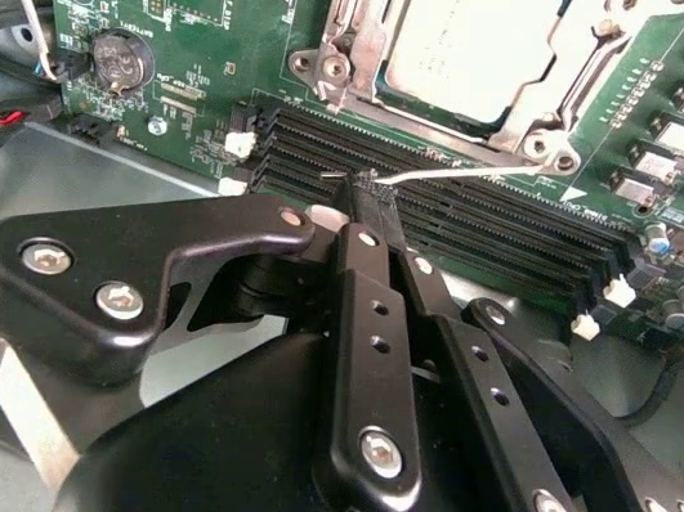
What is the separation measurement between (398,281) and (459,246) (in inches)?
3.36

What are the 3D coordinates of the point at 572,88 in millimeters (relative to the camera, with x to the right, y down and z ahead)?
(68, -50, 150)

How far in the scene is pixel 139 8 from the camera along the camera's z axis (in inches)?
6.76

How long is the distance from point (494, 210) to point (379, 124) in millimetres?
53

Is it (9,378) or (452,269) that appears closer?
(9,378)

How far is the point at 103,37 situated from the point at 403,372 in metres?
0.166

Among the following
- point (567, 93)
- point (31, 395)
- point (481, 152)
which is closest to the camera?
point (31, 395)

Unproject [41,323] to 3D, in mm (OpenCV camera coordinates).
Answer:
(-40, 9, 66)

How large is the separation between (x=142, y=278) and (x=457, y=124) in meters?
0.125

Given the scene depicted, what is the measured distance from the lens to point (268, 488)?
61 mm

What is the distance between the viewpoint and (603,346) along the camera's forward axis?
0.211 metres

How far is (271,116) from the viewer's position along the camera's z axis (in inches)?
6.92

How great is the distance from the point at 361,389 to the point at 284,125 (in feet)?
0.438

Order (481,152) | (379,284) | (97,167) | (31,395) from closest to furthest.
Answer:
1. (31,395)
2. (379,284)
3. (481,152)
4. (97,167)

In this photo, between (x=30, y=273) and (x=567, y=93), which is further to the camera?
(x=567, y=93)

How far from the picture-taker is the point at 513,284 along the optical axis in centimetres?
21.0

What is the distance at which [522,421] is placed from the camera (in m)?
0.083

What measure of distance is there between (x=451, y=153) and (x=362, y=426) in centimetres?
13.2

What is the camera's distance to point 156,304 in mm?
74

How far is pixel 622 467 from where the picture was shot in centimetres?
8.6

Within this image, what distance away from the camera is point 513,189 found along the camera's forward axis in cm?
18.1

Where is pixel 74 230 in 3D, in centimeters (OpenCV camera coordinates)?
(-4.2, -0.4, 7.8)

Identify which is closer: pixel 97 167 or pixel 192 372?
pixel 192 372
